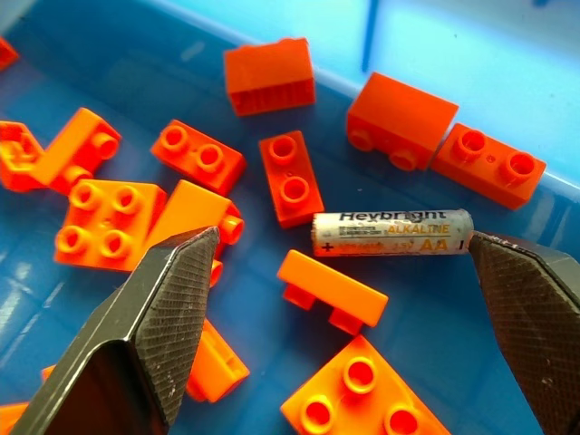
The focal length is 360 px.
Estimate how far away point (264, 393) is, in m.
0.115
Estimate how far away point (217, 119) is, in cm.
14.9
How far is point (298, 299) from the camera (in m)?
0.115
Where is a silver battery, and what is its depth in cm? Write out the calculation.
Pixel: (428, 231)
Endpoints: (392, 211), (393, 254)
Span in pixels = √((393 - 392)² + (254 - 211)²) = 43 px
True span ≈ 1.4 cm
Depth = focal length × true span / span in pixels = 360 × 1.4 / 43 = 11.7 cm
